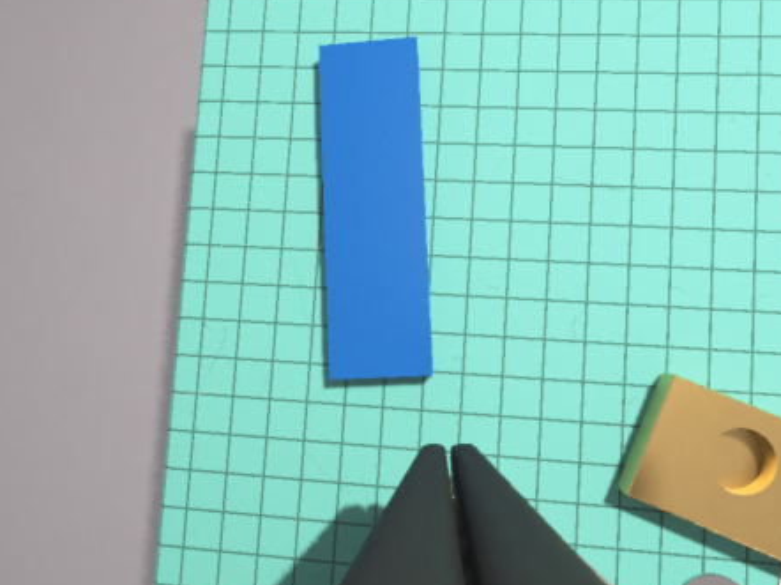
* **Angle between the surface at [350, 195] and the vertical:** 90 degrees
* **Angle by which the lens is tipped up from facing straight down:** 9 degrees
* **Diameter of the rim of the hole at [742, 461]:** 2 cm
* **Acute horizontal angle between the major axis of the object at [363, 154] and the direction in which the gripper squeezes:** 88 degrees
